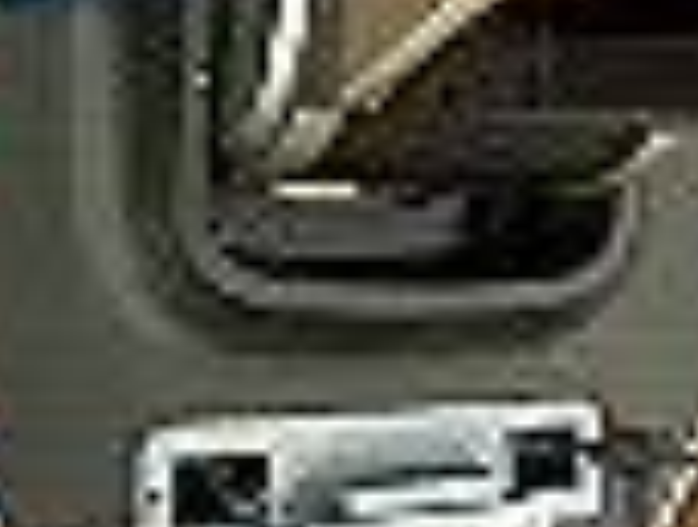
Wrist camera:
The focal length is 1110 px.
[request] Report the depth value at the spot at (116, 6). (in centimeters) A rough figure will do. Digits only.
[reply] 39
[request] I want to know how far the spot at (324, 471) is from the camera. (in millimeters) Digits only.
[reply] 446
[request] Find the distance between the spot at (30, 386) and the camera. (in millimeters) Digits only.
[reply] 391
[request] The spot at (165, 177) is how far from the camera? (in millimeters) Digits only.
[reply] 399
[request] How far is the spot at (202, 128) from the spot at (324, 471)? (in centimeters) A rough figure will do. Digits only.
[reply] 15
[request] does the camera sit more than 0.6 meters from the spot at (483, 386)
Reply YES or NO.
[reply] NO.
